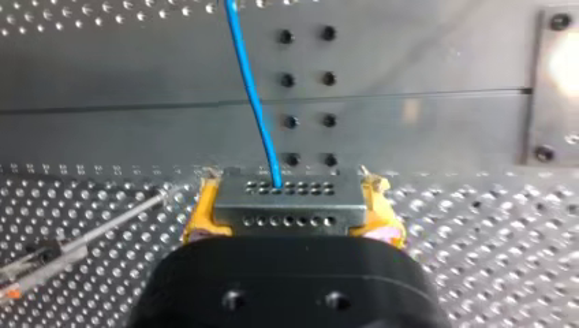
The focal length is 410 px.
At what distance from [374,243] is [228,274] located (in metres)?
0.031

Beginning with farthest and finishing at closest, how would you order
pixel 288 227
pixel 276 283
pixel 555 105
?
pixel 555 105 > pixel 288 227 > pixel 276 283

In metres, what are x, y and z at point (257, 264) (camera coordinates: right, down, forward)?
(-0.007, 0.018, 0.081)

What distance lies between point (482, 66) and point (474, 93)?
1.9 centimetres

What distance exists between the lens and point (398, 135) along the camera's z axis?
31.5 centimetres

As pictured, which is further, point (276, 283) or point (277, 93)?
point (277, 93)

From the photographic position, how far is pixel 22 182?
423 millimetres

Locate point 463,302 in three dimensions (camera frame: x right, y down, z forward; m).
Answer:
(0.141, 0.104, 0.339)

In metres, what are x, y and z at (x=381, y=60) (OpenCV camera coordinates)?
(0.066, -0.084, 0.301)

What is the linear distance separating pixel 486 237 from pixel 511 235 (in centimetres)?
1.7

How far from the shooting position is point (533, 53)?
275 millimetres

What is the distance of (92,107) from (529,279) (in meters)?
0.397

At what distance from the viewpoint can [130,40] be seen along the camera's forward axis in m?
0.351

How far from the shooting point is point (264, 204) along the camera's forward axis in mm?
111

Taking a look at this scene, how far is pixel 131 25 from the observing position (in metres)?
0.346

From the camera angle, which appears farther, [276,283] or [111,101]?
[111,101]

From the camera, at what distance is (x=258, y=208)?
0.110 metres

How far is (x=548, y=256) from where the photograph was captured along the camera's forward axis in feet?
1.014

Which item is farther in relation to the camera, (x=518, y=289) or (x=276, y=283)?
(x=518, y=289)

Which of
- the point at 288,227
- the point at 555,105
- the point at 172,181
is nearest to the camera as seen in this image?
the point at 288,227

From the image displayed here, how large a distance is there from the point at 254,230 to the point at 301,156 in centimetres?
21.2

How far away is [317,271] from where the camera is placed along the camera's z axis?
0.080m

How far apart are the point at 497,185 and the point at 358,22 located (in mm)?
157
